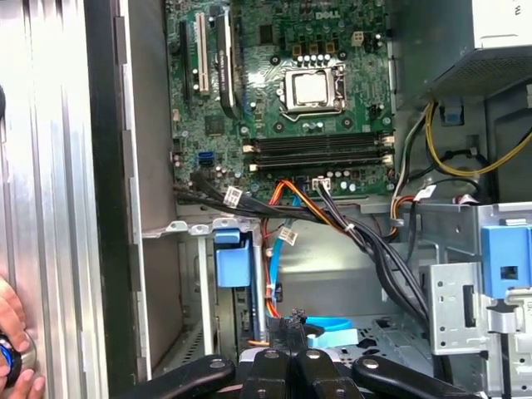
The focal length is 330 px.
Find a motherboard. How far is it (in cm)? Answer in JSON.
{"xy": [279, 82], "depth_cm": 36.6}
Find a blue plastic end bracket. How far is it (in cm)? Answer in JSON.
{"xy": [507, 244], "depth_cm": 20.8}
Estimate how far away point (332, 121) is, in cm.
36.5
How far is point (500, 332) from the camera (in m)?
0.21
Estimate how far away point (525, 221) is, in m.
0.21
